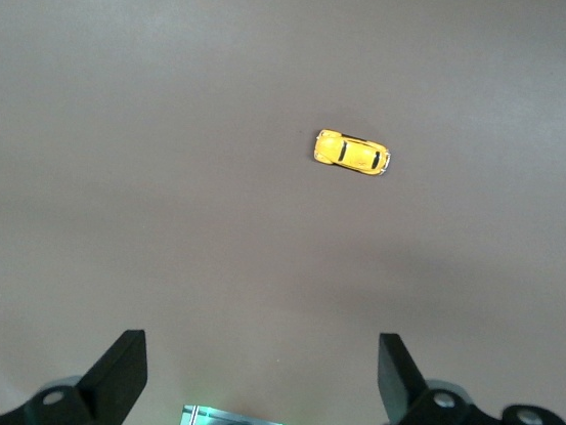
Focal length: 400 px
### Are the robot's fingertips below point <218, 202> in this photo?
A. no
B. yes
B.

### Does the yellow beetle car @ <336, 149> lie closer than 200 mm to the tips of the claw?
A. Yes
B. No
B.

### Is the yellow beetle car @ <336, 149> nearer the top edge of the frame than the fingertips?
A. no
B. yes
B.

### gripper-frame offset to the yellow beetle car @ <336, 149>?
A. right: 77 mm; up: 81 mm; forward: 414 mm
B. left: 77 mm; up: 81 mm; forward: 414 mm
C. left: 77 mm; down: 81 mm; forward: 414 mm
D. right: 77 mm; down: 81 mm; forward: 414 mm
A.

